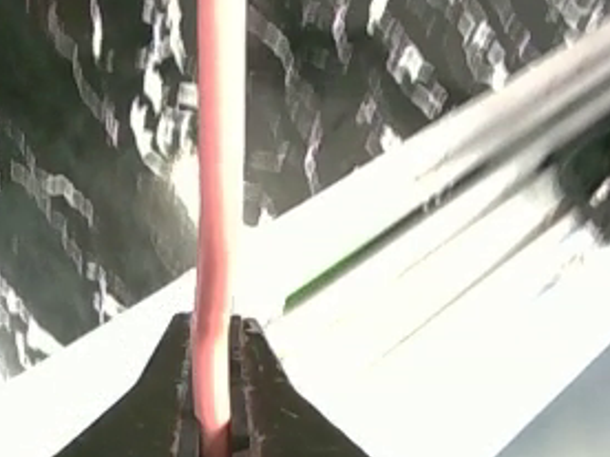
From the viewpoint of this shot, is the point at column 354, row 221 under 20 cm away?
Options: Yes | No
No
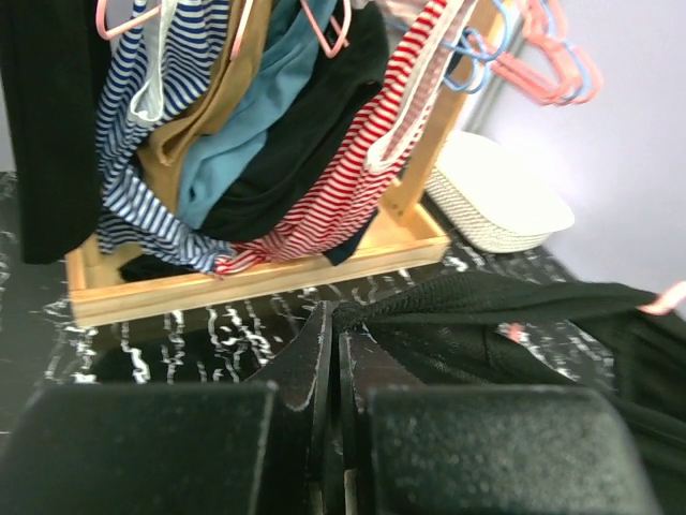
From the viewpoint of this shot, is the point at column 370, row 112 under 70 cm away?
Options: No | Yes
Yes
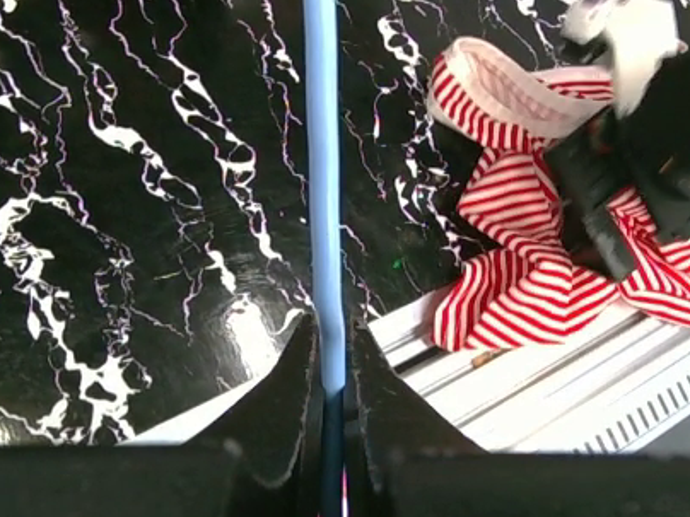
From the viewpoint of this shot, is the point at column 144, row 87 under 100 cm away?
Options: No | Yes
Yes
